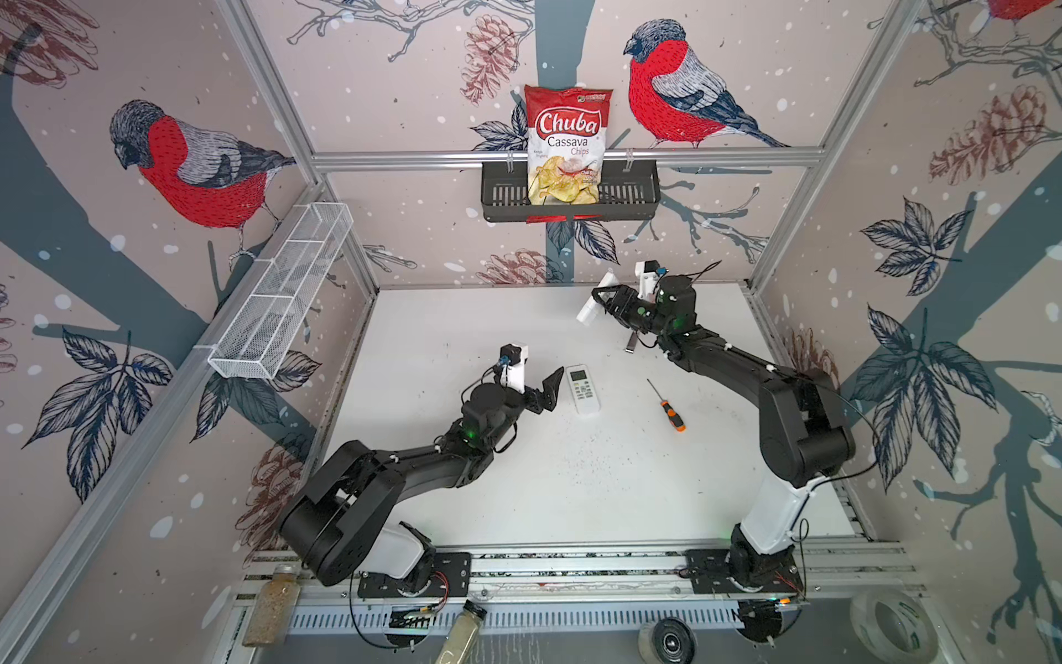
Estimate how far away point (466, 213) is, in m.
1.090
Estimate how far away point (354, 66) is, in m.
0.821
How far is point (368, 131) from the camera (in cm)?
91.9
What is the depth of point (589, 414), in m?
0.963
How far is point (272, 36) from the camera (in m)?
0.777
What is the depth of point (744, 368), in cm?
58.8
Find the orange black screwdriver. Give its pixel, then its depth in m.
(675, 421), 0.923 m
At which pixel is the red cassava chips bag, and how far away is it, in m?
(567, 128), 0.843 m
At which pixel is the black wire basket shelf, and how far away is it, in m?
(630, 191), 0.965 m
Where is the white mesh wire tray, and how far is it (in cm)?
(254, 346), 70.9 cm
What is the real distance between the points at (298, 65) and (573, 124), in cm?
56.9
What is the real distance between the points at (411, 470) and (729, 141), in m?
0.968
